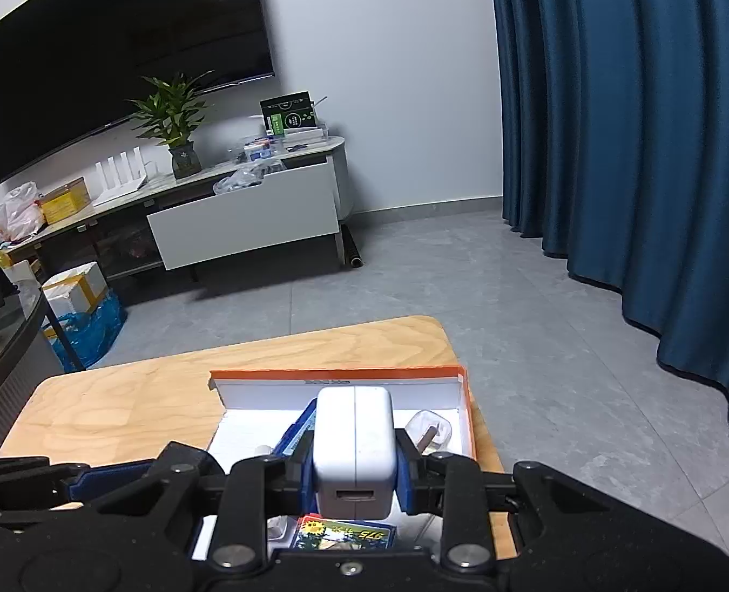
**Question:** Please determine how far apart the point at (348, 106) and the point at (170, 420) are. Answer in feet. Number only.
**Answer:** 4.9

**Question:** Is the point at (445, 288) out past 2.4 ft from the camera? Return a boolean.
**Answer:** true

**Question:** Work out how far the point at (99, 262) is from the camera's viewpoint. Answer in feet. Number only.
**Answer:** 4.3

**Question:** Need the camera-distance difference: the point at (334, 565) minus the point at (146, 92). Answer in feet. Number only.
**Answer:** -4.1

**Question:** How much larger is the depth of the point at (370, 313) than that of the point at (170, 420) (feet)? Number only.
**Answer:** 2.8

